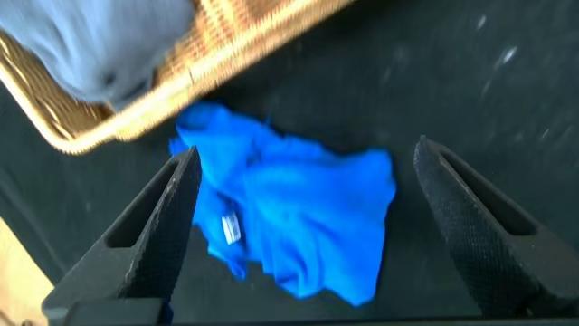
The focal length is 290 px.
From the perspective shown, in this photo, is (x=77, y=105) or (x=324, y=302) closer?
(x=77, y=105)

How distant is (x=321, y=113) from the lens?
0.857ft

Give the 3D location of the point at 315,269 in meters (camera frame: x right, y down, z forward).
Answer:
(0.029, 0.098, 0.265)

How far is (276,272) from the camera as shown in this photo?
0.911 feet

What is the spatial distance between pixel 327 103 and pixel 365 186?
8.1 cm

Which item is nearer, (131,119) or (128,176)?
(131,119)

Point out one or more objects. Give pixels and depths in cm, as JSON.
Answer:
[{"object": "cloth", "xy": [289, 213], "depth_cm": 24.2}]

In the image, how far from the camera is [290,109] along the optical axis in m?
0.263

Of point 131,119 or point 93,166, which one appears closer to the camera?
point 131,119

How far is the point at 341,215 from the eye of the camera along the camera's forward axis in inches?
9.38

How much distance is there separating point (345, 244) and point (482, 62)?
189 mm

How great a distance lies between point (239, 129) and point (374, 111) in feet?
0.389

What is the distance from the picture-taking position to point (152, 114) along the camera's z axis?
24.9 centimetres

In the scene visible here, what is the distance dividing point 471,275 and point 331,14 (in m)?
0.220

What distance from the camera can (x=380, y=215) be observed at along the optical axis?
0.248m

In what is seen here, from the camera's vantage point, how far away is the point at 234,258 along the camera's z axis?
0.264 m

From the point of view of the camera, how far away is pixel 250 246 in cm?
27.5

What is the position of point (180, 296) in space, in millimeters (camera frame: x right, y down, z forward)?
(-115, 151, 325)
